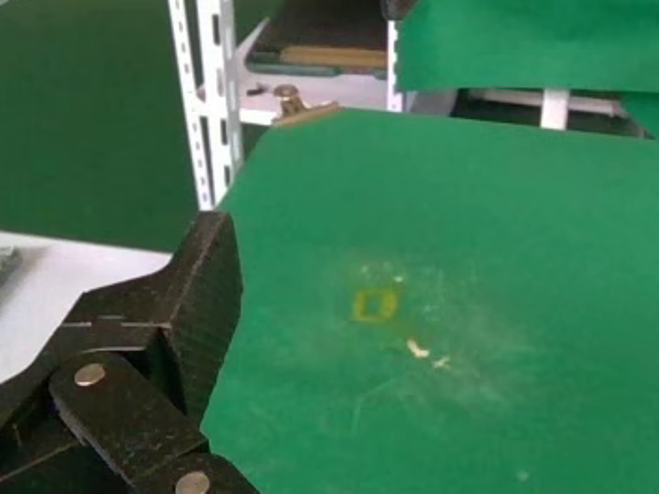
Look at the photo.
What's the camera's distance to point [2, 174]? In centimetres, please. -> 233.4
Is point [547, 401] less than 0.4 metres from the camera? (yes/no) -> no
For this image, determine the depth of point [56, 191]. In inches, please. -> 89.2
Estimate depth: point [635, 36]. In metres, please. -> 1.380
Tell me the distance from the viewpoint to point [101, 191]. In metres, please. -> 2.261
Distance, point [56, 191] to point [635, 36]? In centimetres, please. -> 156.1
